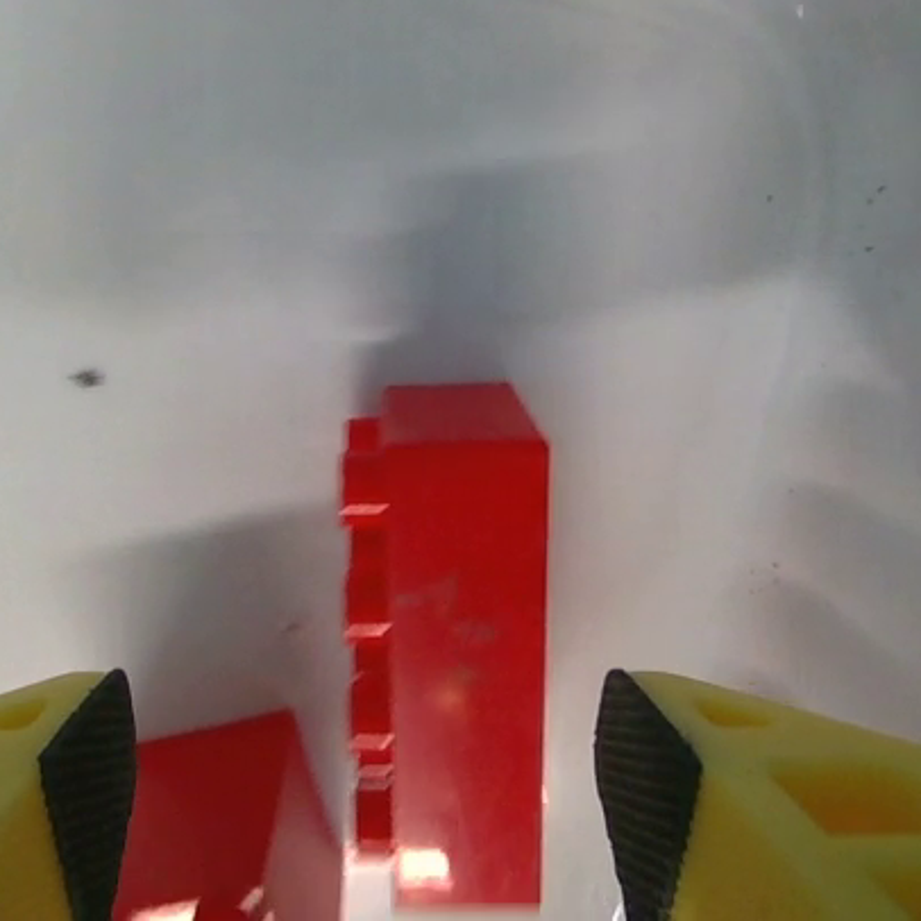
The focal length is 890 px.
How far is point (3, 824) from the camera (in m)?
0.061
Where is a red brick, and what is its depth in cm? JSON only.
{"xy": [452, 627], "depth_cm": 10.5}
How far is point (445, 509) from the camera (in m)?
0.104
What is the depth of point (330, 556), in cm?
13.8
